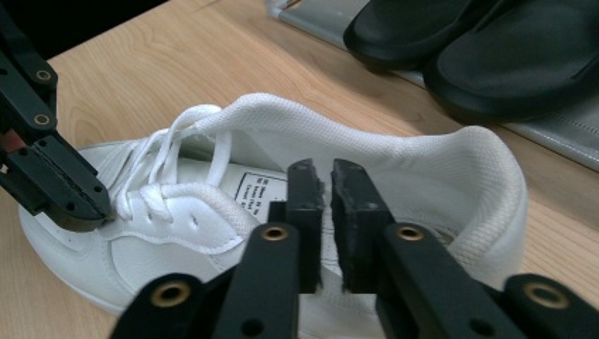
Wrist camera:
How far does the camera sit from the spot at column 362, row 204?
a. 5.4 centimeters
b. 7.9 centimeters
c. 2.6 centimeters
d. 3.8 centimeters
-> b
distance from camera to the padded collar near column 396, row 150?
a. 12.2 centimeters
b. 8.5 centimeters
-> a
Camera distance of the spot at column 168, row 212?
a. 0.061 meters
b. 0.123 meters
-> b
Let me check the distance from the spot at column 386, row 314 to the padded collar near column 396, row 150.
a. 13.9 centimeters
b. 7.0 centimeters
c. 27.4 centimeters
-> b
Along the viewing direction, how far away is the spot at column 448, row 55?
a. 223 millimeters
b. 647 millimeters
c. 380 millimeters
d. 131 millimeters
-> a
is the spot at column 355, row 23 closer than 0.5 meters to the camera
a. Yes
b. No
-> a
